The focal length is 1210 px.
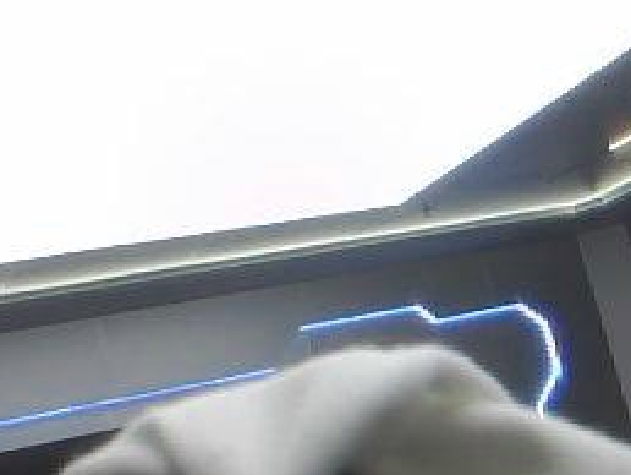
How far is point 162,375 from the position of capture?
16.408 feet

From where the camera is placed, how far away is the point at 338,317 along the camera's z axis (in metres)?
5.21

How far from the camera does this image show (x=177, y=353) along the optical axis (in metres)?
5.03

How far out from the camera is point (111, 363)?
501.1 centimetres

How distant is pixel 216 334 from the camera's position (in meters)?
5.06

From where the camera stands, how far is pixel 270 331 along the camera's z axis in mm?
5089
